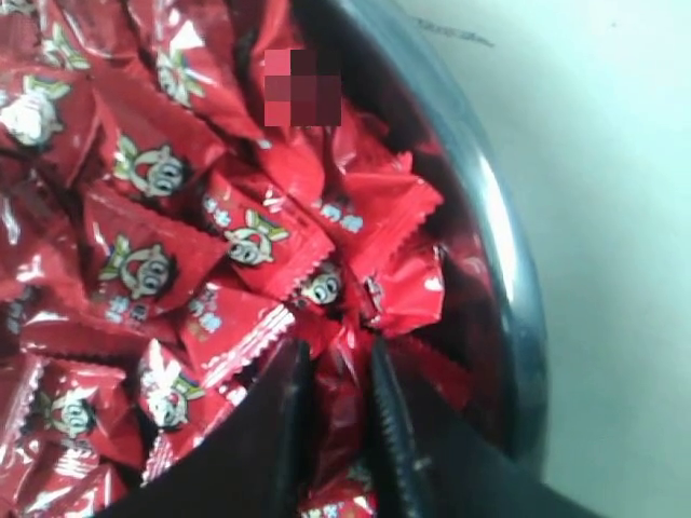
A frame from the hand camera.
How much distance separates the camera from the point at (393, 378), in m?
0.096 metres
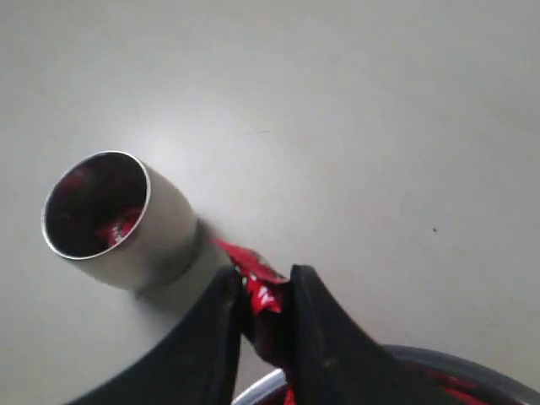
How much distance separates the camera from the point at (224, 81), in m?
0.354 metres
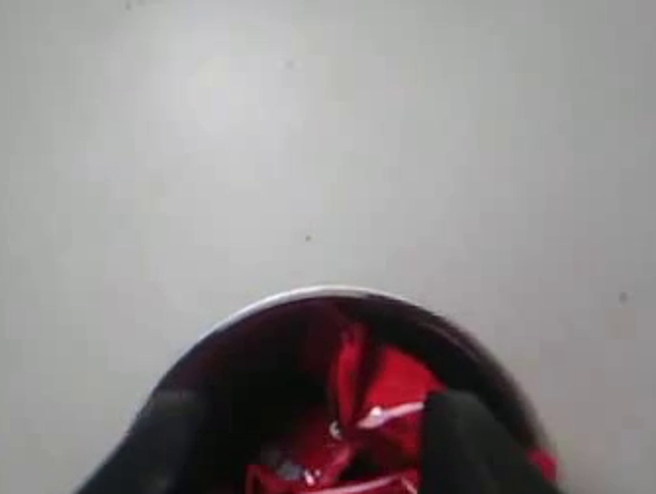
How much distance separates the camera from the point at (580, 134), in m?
0.232 metres
